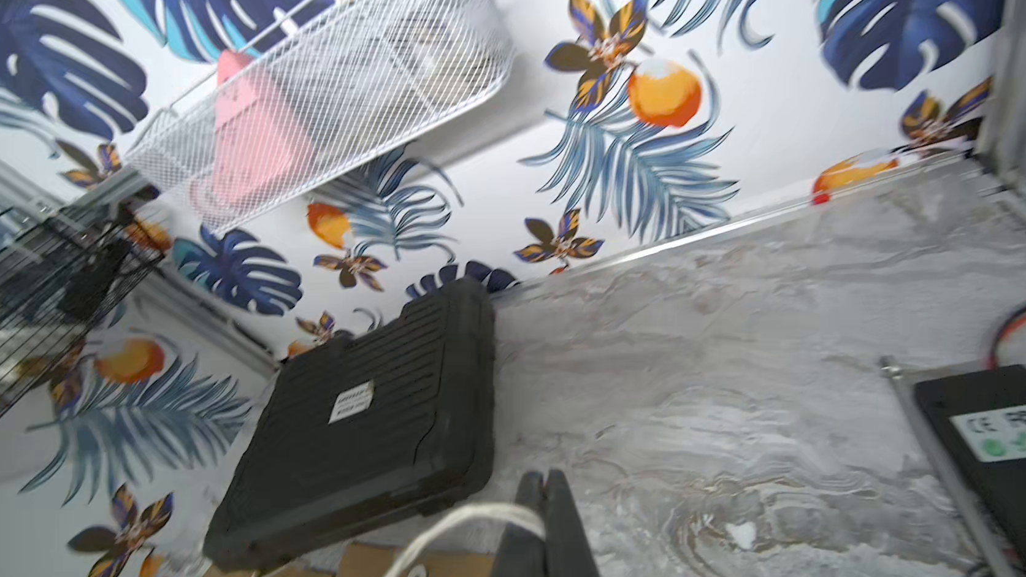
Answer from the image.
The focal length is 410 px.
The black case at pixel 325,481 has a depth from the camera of 462 millimetres.
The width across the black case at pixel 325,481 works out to 371 millimetres.
